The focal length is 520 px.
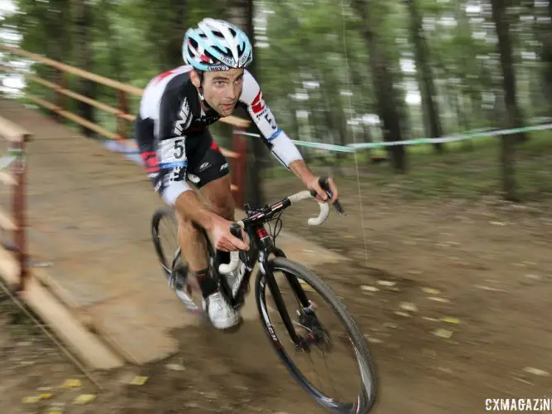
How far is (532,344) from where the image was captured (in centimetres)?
380

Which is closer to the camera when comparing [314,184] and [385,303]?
[314,184]

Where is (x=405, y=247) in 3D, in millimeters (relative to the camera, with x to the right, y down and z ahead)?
(1610, 506, 6457)

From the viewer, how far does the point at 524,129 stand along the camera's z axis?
20.6 ft

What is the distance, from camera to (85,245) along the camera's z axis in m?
5.23

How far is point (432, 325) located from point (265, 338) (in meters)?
1.34

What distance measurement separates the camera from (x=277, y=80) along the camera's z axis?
2317 centimetres

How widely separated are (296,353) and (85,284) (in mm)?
2094

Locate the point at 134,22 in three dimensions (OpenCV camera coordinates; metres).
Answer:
(-4.03, -5.23, 14.77)

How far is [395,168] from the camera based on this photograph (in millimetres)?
13711

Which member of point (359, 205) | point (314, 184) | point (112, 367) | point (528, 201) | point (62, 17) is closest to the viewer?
point (314, 184)

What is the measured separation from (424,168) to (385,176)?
5.54ft

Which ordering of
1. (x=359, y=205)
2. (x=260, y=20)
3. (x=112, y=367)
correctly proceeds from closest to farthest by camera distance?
(x=112, y=367) < (x=359, y=205) < (x=260, y=20)

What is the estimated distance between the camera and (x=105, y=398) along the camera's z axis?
3.34 metres

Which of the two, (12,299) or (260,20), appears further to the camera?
(260,20)

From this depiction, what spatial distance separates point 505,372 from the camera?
3.47 m

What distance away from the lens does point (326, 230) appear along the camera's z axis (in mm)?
7865

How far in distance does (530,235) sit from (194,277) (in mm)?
4543

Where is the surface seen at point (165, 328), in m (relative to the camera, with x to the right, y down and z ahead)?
(-0.87, 0.95, 4.08)

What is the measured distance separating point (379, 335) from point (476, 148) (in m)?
17.4

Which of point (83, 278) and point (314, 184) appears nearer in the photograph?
point (314, 184)

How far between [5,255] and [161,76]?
2.29 meters

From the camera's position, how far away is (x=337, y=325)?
3013 millimetres
